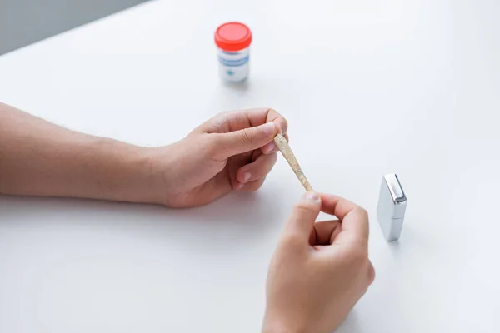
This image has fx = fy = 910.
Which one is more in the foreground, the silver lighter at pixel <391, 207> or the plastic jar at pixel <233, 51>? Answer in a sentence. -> Weighing the silver lighter at pixel <391, 207> against the plastic jar at pixel <233, 51> for camera distance, the nearer is the silver lighter.
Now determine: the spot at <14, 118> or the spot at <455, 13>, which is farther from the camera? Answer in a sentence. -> Between the spot at <455, 13> and the spot at <14, 118>, the one that lies farther from the camera is the spot at <455, 13>.
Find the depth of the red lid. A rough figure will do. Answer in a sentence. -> Looking through the camera, the red lid is about 97 centimeters away.
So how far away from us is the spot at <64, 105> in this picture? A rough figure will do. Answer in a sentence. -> The estimated depth of the spot at <64, 105> from the camera is 98 centimeters.
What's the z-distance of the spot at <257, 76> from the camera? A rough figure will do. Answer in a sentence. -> Measured from the camera, the spot at <257, 76> is 101 centimeters away.
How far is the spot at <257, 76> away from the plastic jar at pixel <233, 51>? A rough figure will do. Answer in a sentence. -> Taking depth into account, the spot at <257, 76> and the plastic jar at pixel <233, 51> are 6 centimeters apart.
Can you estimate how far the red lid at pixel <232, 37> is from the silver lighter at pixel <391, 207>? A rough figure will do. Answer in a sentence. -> The actual distance between the silver lighter at pixel <391, 207> and the red lid at pixel <232, 37> is close to 27 centimeters.
